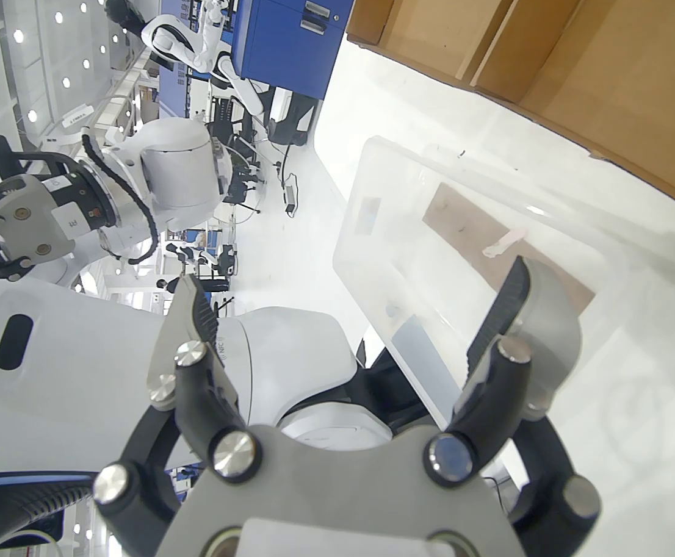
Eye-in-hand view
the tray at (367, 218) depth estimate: 0.436 m.
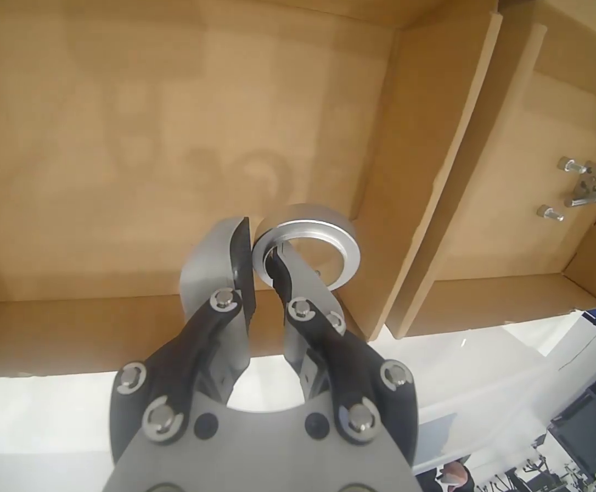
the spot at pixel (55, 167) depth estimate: 0.140 m.
